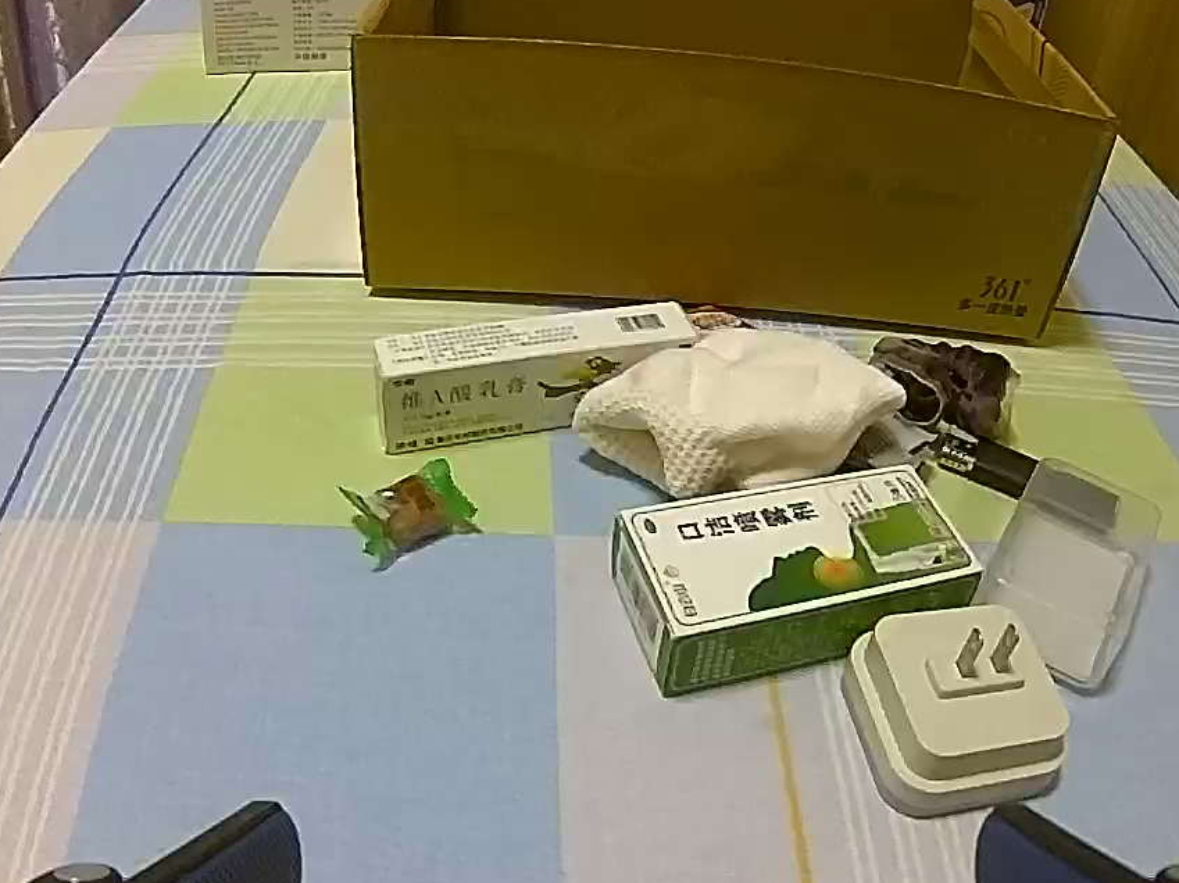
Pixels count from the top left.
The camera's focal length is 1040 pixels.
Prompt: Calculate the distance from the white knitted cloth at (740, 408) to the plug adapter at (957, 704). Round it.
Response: 13 cm

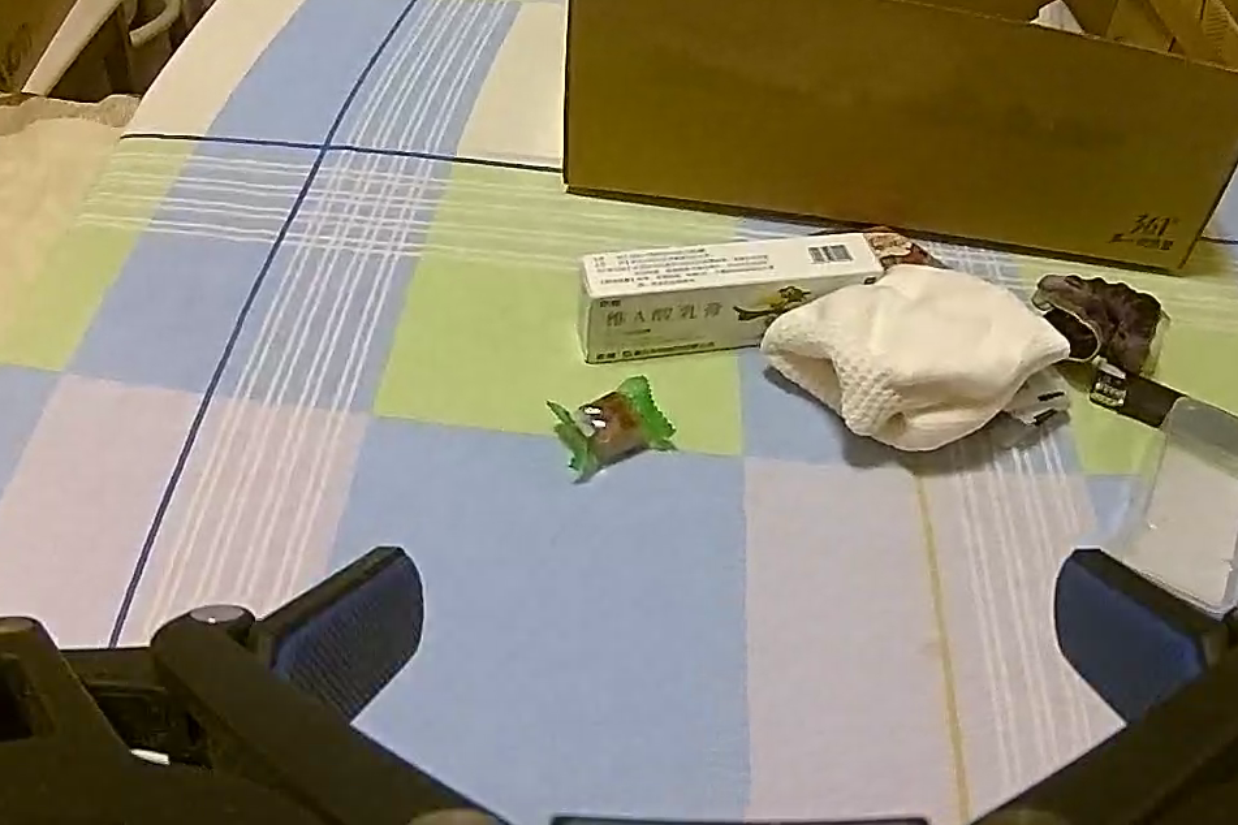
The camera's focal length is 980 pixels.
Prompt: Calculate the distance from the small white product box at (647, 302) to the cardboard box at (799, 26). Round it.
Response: 14 cm

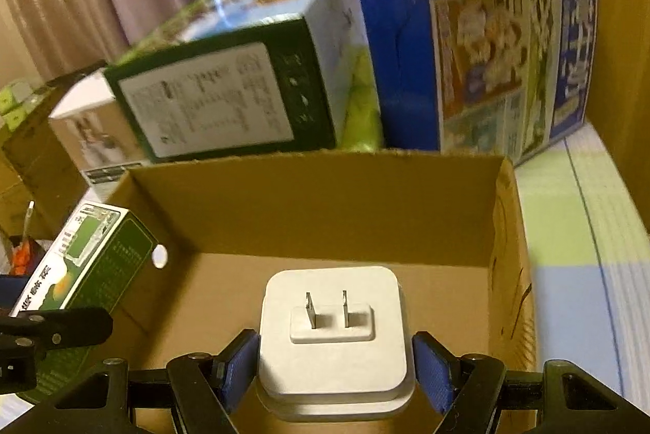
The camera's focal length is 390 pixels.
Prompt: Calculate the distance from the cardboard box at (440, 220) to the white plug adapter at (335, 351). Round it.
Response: 20 cm

